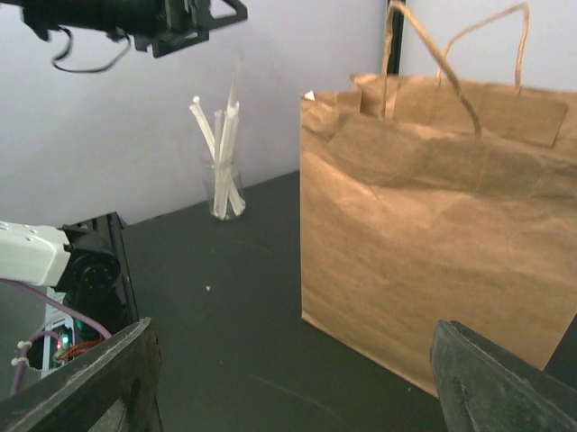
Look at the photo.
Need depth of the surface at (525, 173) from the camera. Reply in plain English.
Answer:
The depth is 22.9 centimeters.
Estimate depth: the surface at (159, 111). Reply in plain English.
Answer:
The surface at (159, 111) sits about 70.0 centimeters away.
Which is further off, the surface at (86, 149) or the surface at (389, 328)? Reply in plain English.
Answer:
The surface at (86, 149) is further.
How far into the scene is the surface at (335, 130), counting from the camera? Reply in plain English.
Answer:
Its depth is about 31.1 centimeters.
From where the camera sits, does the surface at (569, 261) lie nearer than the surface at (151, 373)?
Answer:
no
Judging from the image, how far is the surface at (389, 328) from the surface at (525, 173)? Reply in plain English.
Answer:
They're about 22.1 centimeters apart.
